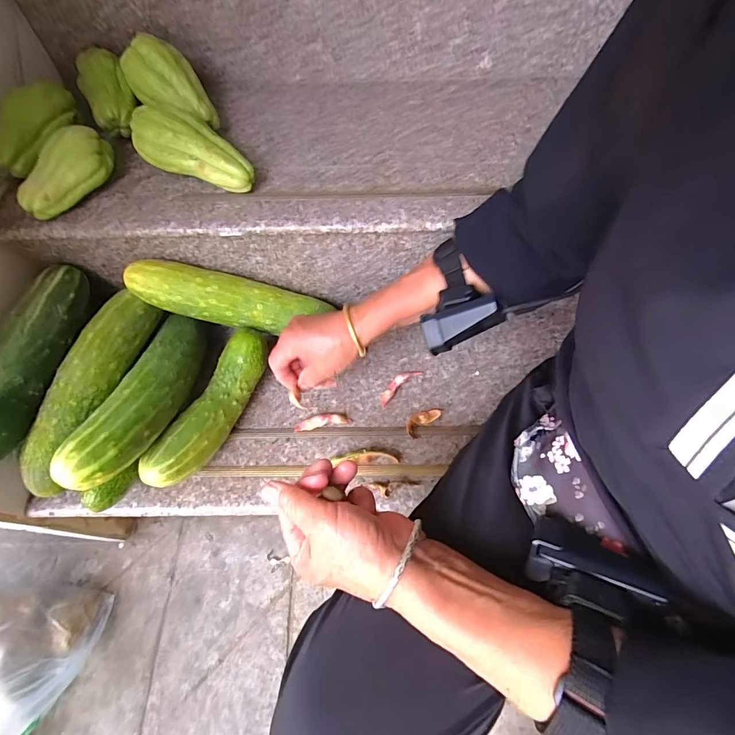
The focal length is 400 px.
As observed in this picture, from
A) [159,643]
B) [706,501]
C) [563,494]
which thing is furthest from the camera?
[159,643]

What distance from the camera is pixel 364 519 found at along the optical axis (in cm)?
26.1

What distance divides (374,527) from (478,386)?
31.4cm

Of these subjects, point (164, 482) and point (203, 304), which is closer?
point (164, 482)

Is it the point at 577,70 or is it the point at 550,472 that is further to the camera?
the point at 577,70

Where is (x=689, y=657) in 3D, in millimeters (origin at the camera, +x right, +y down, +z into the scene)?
(157, 141, 193)

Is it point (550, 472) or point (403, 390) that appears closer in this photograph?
point (550, 472)

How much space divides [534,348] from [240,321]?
39.6 cm

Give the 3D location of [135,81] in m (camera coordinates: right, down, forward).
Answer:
(-0.262, -0.324, 0.448)

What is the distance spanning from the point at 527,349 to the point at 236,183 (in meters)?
0.419

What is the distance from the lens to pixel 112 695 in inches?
22.23

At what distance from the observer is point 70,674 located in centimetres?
53.5

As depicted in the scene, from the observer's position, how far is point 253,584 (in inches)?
24.63

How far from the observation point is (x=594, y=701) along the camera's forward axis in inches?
7.65

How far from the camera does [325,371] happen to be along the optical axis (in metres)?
0.412

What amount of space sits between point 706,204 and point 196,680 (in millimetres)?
763

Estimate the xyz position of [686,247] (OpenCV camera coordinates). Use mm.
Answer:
(127, -48, 157)

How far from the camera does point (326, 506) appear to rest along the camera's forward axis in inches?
10.47

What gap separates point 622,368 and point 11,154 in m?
0.604

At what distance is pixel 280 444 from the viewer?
49.2 centimetres

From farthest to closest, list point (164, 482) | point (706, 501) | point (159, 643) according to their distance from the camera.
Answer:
point (159, 643) → point (164, 482) → point (706, 501)

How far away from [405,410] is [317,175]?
0.984 ft

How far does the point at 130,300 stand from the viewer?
0.469 meters
